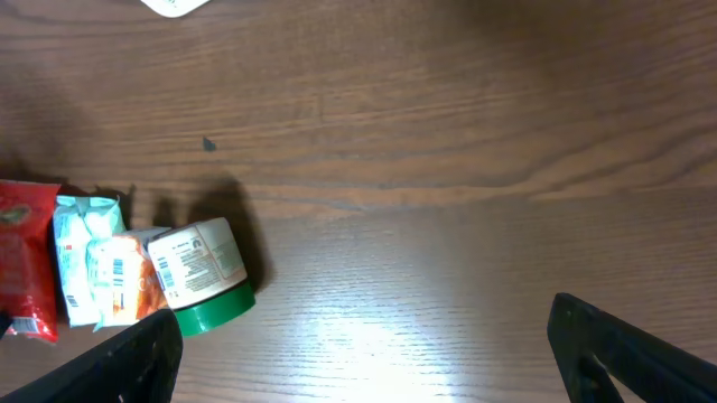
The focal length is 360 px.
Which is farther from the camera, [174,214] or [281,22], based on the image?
[174,214]

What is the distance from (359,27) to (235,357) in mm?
327

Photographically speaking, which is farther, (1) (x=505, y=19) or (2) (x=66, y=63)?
(2) (x=66, y=63)

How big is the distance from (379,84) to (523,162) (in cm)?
13.7

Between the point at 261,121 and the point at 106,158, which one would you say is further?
the point at 106,158

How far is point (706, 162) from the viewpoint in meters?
0.277

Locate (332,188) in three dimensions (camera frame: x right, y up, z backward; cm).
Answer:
(-2.0, 1.0, -32.5)

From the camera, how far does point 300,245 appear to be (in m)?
0.333

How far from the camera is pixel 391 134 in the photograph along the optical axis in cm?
31.4

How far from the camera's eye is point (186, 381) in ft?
1.184

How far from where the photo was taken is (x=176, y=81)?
0.343 m

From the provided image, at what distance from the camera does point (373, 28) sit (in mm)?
311

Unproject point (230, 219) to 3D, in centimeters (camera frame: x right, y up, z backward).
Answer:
(-11.7, -1.9, -34.2)

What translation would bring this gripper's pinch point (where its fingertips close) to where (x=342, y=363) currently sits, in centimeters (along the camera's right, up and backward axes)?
(-1.1, -11.5, -23.8)

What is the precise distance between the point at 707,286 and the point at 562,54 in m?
0.214

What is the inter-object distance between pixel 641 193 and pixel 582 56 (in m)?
0.118

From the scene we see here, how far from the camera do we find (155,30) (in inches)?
13.54

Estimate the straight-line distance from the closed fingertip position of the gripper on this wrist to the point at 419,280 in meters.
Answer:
0.232

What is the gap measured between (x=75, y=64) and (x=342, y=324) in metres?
0.366

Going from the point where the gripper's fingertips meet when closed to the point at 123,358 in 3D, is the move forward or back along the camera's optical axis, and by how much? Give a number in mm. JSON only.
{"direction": "back", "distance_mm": 21}

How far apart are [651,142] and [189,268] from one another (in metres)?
0.372

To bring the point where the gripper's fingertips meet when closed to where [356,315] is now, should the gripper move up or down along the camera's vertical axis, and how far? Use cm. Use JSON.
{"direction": "down", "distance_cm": 6.9}

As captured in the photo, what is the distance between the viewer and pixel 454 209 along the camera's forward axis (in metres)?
0.309

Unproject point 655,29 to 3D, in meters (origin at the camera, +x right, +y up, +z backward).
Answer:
(0.232, 0.131, -0.277)

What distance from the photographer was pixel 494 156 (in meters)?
0.301
